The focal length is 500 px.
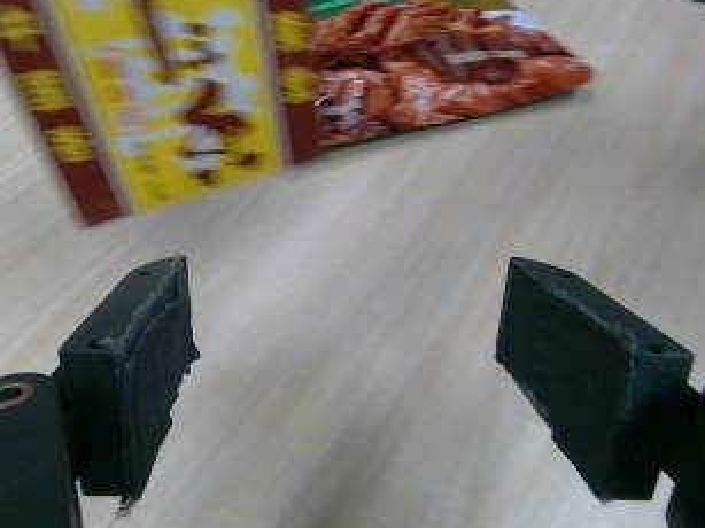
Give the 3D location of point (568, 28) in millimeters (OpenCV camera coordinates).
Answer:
(117, -129, 282)

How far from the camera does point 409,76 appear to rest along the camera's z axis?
0.240 metres

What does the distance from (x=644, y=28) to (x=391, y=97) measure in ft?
0.506

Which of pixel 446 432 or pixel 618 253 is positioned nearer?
pixel 446 432

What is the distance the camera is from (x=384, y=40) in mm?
256

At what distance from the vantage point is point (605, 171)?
0.729ft

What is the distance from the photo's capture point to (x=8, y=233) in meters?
0.195

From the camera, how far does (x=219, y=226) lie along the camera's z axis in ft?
0.656

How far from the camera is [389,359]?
0.171m

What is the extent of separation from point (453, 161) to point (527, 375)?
0.141m

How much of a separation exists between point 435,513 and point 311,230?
108mm

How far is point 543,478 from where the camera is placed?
0.498 ft

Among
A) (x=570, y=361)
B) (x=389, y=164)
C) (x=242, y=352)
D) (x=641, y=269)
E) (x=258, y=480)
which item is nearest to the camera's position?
(x=570, y=361)

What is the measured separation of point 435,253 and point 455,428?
2.60 inches

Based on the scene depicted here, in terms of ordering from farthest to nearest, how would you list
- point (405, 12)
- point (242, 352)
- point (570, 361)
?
point (405, 12) > point (242, 352) > point (570, 361)

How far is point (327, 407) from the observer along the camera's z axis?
0.160 meters

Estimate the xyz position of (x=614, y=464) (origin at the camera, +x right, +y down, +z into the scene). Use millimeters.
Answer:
(38, 29, 77)

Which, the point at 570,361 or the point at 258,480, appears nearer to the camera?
the point at 570,361

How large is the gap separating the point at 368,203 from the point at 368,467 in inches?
4.09

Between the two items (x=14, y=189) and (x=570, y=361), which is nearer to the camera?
(x=570, y=361)

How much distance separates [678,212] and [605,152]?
0.038m

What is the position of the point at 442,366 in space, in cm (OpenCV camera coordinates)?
(2.9, 3.4, 17.0)

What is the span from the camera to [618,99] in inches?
9.79
